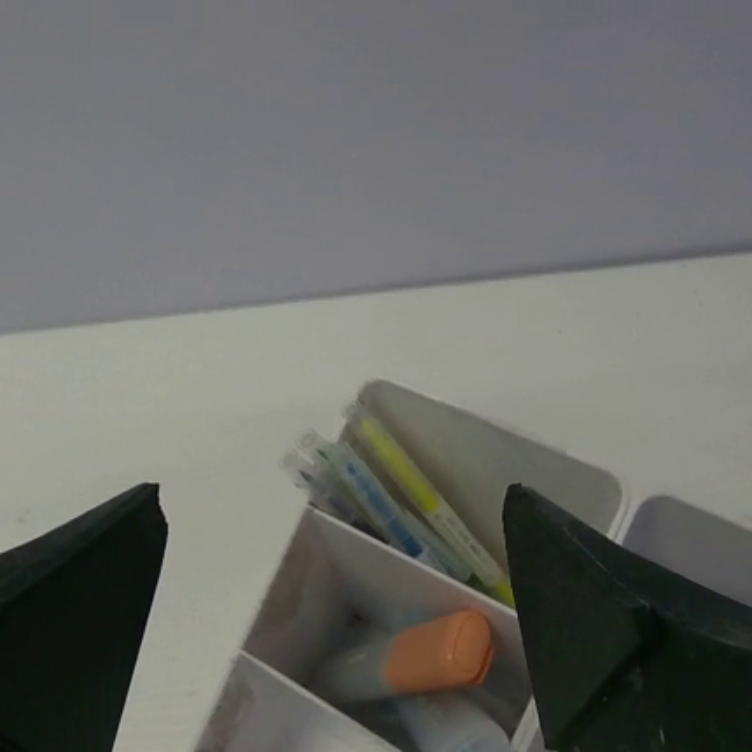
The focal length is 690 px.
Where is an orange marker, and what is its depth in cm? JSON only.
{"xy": [445, 654], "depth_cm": 21.8}
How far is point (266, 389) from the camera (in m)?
0.414
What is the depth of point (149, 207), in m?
0.387
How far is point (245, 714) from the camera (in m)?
0.249
